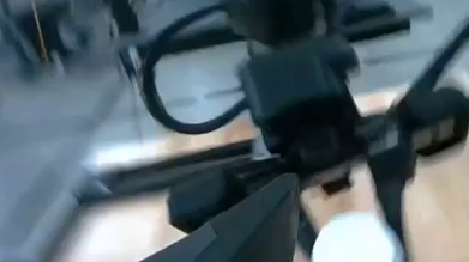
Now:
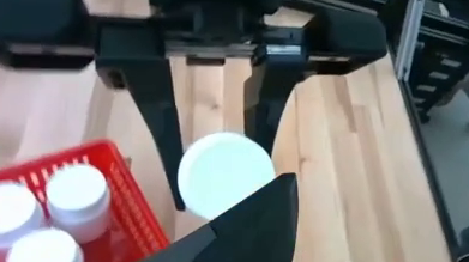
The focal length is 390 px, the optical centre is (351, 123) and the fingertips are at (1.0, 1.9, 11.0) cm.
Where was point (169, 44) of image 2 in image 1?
[306, 181]
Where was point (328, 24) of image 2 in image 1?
[407, 104]
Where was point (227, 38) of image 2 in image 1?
[341, 157]
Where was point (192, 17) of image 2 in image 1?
[298, 149]
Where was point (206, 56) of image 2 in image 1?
[333, 179]
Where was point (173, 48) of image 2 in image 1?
[309, 183]
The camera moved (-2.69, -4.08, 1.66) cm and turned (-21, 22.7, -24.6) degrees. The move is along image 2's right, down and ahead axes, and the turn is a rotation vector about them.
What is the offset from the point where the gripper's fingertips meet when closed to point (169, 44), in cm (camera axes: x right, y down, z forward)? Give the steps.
Same point in image 1: (306, 181)
Lens distortion: small
With the camera's turn undone = (306, 181) rotated by (21, -22.7, 24.6) degrees = (141, -30)
Parallax in y = -30 − 44 = -74 px
Pixels from centre = -30 − 123 = -153 px
Depth = (focal length × move down − pixels from centre × move ahead) ÷ parallax = (390 × (-4.08) − (-153) × 1.66) ÷ (-74) = (-1591.2 − (-253.98)) ÷ (-74) = -1337.22 ÷ (-74) = 18.1 cm
Right of the camera = (x − centre x) × depth ÷ focal length = (169 − 351) × 18.1 ÷ 390 = -8.4 cm
Down from the camera = (y − centre y) × depth ÷ focal length = (44 − 123) × 18.1 ÷ 390 = -3.7 cm
Offset = (right, down, depth) − fingertips = (-8.4, -3.7, 18.1) − (1.0, 1.9, 11.0) = (-9.4, -5.6, 7.1) cm
Between the fingers? no
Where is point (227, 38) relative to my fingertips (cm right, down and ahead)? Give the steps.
Same point in image 1: (341, 157)
Lens distortion: small
With the camera's turn undone = (341, 157) rotated by (21, -22.7, 24.6) degrees = (193, -36)
Parallax in y = -36 − 38 = -74 px
Pixels from centre = -36 − 123 = -159 px
Depth = (focal length × move down − pixels from centre × move ahead) ÷ parallax = (390 × (-4.08) − (-159) × 1.66) ÷ (-74) = (-1591.2 − (-263.94)) ÷ (-74) = -1327.26 ÷ (-74) = 17.9 cm
Right of the camera = (x − centre x) × depth ÷ focal length = (227 − 351) × 17.9 ÷ 390 = -5.7 cm
Down from the camera = (y − centre y) × depth ÷ focal length = (38 − 123) × 17.9 ÷ 390 = -3.9 cm
Offset = (right, down, depth) − fingertips = (-5.7, -3.9, 17.9) − (1.0, 1.9, 11.0) = (-6.7, -5.8, 6.9) cm
Between the fingers? no
